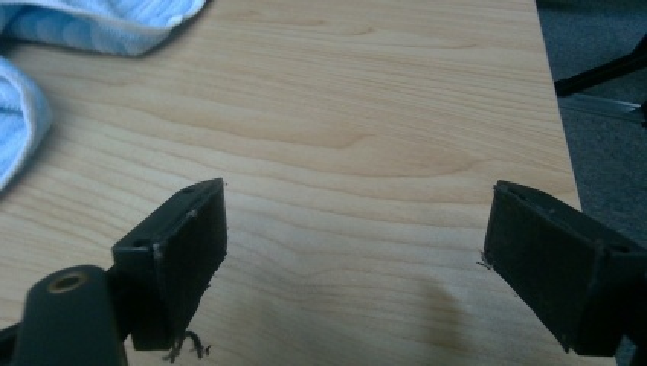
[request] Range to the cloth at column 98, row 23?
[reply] About 0.185 metres.
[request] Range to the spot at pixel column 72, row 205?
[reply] About 0.134 metres.
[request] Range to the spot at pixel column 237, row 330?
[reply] About 0.107 metres.
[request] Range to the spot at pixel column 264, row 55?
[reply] About 0.199 metres.
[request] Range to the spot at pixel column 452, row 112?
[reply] About 0.171 metres.
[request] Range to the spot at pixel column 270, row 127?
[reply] About 0.162 metres.
